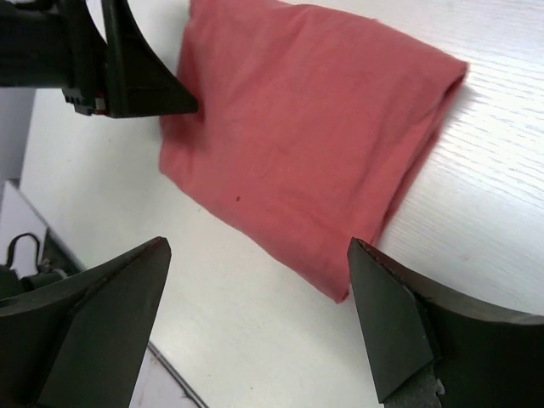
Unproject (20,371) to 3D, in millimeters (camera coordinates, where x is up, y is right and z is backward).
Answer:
(-31, -48, -63)

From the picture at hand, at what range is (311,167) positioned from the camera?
0.915ft

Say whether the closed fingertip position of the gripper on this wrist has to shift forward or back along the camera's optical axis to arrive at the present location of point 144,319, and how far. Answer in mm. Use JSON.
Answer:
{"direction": "back", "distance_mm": 29}

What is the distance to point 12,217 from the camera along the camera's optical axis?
659 mm

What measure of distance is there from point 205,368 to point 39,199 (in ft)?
1.494

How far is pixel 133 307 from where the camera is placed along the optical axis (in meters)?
0.111

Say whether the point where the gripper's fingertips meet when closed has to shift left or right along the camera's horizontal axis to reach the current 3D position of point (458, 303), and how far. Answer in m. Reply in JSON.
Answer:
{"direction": "right", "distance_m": 0.051}

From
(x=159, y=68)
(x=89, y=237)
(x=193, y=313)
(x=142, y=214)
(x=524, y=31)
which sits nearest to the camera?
(x=524, y=31)

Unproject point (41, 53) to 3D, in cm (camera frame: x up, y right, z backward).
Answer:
(11.6, -17.1, -24.4)

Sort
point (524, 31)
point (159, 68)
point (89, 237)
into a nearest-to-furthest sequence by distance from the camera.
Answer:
point (524, 31), point (159, 68), point (89, 237)

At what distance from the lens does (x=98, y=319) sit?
0.089m

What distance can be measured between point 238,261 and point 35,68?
0.783 feet

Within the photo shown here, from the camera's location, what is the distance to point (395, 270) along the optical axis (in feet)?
0.342

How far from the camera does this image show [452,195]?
0.788ft

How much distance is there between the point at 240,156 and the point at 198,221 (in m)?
0.105

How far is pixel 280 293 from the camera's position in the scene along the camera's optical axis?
0.326 meters

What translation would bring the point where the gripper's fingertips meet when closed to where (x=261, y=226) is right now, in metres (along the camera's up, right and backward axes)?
(0.001, -0.004, -0.158)

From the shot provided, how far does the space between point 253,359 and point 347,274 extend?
0.155 meters

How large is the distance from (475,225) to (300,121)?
6.09 inches

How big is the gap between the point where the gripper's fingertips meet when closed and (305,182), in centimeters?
14.3

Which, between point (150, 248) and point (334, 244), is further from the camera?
point (334, 244)

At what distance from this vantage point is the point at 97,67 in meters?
0.264

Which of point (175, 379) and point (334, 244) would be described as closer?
point (334, 244)

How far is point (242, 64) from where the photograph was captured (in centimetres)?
30.9

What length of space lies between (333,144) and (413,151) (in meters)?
0.060

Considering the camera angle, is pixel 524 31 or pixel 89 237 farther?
pixel 89 237

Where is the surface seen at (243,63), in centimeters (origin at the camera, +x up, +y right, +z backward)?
(13.6, -2.7, -30.8)
